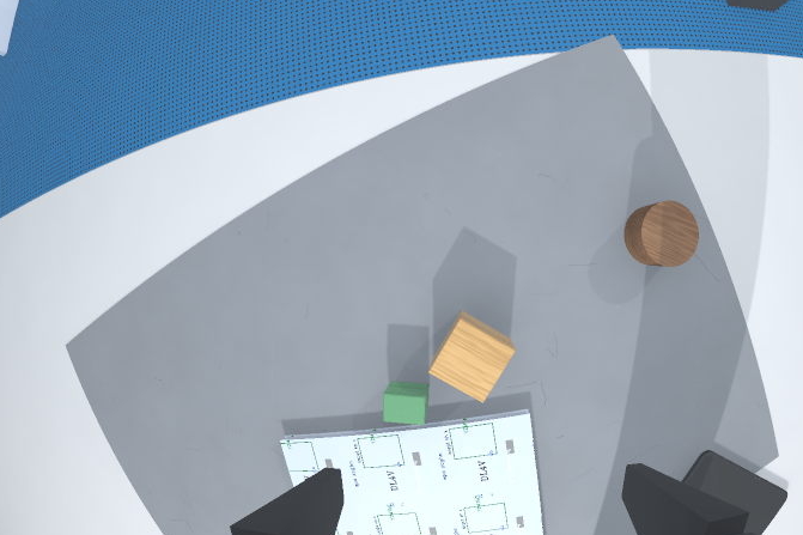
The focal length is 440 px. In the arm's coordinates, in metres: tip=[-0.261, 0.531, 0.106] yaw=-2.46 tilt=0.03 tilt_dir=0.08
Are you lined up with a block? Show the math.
Block: at (472, 357)
Where the gripper would land: (478, 381)
Gap right in the picture ~ -0.005 m
Gap up in the picture ~ 0.017 m
Picture right, in the arm's axes = (cos(yaw), sin(yaw)) = (cos(-2.46), sin(-2.46)) = (-0.777, -0.630)
Picture up, in the arm's axes = (-sin(yaw), cos(yaw)) = (0.630, -0.777)
Move = gap right * picture right + gap up * picture up = -0.005 * (-0.777, -0.630) + 0.017 * (0.630, -0.777) = (0.015, -0.010) m
Goal = tip + move = (-0.261, 0.531) + (0.015, -0.010) = (-0.246, 0.521) m
Length of the move = sqrt(0.015**2 + (-0.010)**2) = 0.018 m
Lined up (within 0.02 m)? 0.018 < 0.02, so yes
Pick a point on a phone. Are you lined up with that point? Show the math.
Phone: at (737, 488)
Where the gripper would land: (478, 381)
Gap right in the picture ~ 0.250 m
Gap up in the picture ~ -0.132 m
Picture right, in the arm's axes = (cos(yaw), sin(yaw)) = (cos(-2.46), sin(-2.46)) = (-0.777, -0.630)
Picture up, in the arm's axes = (-sin(yaw), cos(yaw)) = (0.630, -0.777)
Move = gap right * picture right + gap up * picture up = 0.250 * (-0.777, -0.630) + (-0.132) * (0.630, -0.777) = (-0.277, -0.055) m
Goal = tip + move = (-0.261, 0.531) + (-0.277, -0.055) = (-0.538, 0.476) m
Length of the move = sqrt((-0.277)**2 + (-0.055)**2) = 0.282 m
Lined up (within 0.02 m)? 0.282 >= 0.02, so no
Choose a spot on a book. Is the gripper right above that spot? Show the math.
Book: at (430, 491)
Where the gripper would land: (478, 381)
Gap right in the picture ~ -0.038 m
Gap up in the picture ~ -0.106 m
Picture right, in the arm's axes = (cos(yaw), sin(yaw)) = (cos(-2.46), sin(-2.46)) = (-0.777, -0.630)
Picture up, in the arm's axes = (-sin(yaw), cos(yaw)) = (0.630, -0.777)
Move = gap right * picture right + gap up * picture up = -0.038 * (-0.777, -0.630) + (-0.106) * (0.630, -0.777) = (-0.037, 0.106) m
Goal = tip + move = (-0.261, 0.531) + (-0.037, 0.106) = (-0.298, 0.637) m
Length of the move = sqrt((-0.037)**2 + 0.106**2) = 0.112 m
Lined up (within 0.02 m)? 0.112 >= 0.02, so no
